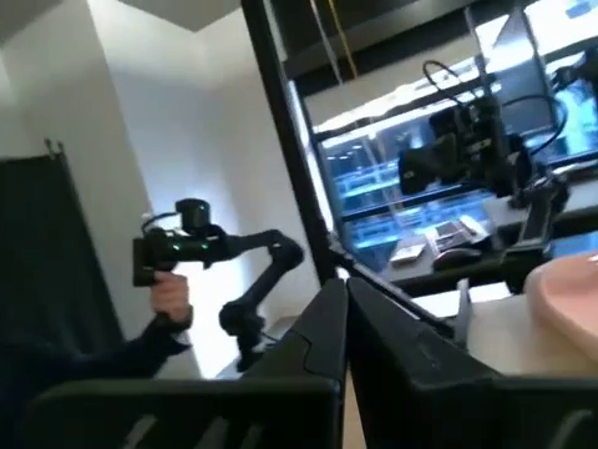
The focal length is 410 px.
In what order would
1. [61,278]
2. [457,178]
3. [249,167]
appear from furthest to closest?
[249,167] → [61,278] → [457,178]

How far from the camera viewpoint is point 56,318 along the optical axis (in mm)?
1959

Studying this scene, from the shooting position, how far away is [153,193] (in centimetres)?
244.6

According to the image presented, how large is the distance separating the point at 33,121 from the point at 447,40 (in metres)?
3.005

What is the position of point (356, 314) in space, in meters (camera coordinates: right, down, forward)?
(0.012, 0.019, 0.084)

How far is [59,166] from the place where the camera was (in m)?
2.116

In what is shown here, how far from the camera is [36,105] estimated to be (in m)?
2.470

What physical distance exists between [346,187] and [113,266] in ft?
6.854

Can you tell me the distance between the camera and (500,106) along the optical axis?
1.797ft

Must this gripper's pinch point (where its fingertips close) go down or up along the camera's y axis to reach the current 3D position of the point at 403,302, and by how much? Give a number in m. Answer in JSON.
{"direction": "down", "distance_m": 0.125}

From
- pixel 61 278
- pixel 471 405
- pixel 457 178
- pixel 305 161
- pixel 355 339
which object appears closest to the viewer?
pixel 471 405

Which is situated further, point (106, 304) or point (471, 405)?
point (106, 304)

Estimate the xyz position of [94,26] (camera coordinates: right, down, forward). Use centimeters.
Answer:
(-113.9, -109.8, 226.2)

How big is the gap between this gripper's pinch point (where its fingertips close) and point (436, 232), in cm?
130.6

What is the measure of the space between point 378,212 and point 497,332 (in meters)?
3.234

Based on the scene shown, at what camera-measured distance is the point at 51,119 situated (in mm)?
2456

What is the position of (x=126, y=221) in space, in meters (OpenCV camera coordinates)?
(-1.025, -0.018, 2.427)

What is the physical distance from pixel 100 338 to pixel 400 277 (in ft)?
5.597

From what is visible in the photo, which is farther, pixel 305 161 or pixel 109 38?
pixel 109 38

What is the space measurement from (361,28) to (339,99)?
0.592 metres

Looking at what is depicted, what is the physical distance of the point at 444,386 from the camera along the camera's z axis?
54 millimetres

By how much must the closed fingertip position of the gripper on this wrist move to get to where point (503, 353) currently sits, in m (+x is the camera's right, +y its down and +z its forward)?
(0.182, 0.104, 0.268)

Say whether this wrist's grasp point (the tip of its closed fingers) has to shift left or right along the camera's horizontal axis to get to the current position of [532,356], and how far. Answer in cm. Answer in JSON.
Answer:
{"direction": "right", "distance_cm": 19.8}

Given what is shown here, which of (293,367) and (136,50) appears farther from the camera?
(136,50)

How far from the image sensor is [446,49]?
3.183 meters

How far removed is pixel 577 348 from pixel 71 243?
7.245ft

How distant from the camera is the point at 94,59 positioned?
2300 mm
